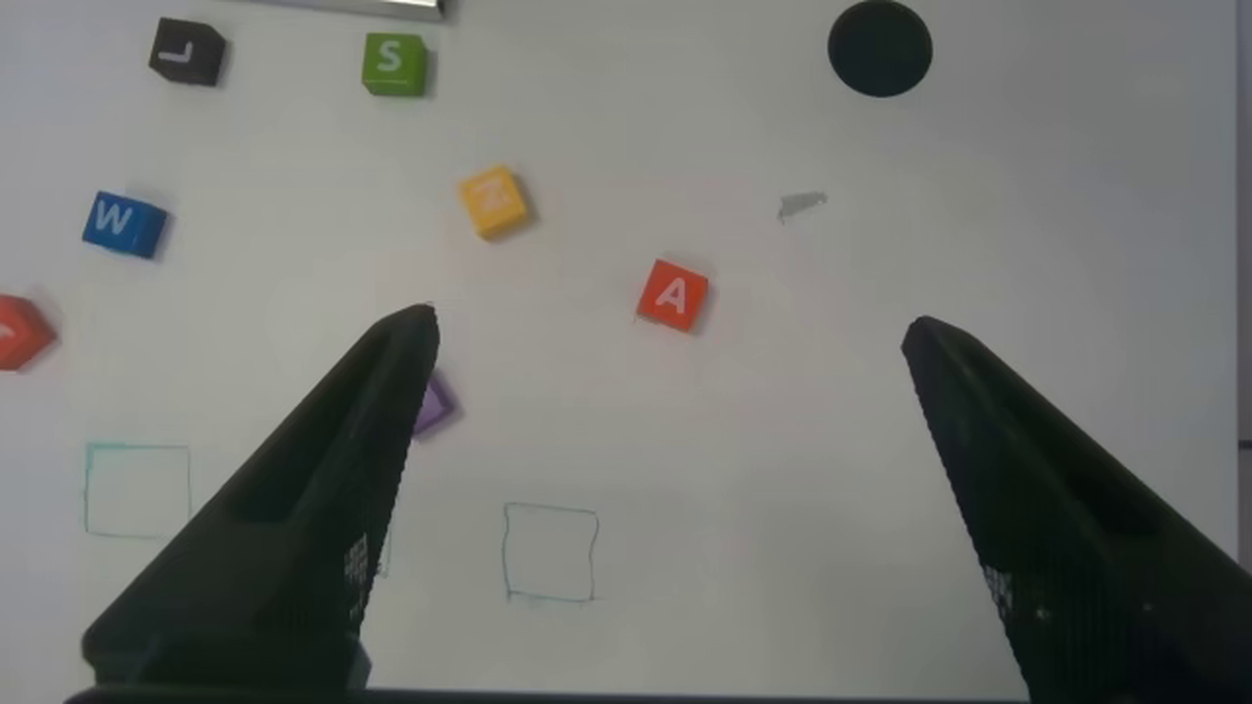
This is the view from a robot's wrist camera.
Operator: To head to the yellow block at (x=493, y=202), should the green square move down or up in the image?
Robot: Down
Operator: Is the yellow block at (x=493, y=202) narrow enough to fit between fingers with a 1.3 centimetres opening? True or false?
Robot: False
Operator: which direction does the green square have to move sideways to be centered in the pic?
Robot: Right
